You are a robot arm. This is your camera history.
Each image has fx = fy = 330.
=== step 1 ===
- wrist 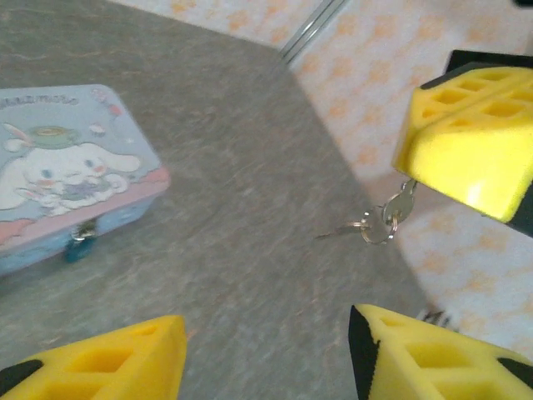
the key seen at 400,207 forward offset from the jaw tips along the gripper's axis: 3.7 centimeters
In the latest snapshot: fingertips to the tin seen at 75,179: 23.8 centimeters
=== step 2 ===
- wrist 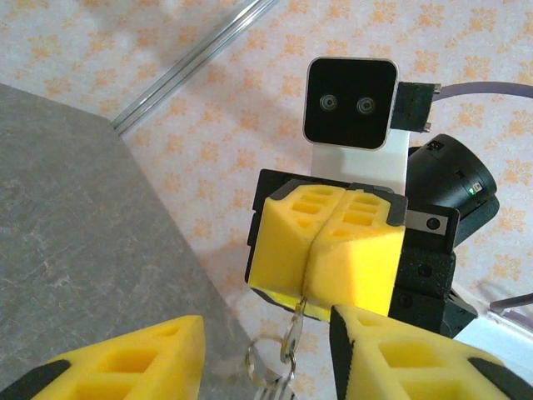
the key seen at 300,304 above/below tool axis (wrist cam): up by 0.4 centimeters
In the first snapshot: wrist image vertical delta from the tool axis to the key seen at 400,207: up by 1.9 centimeters
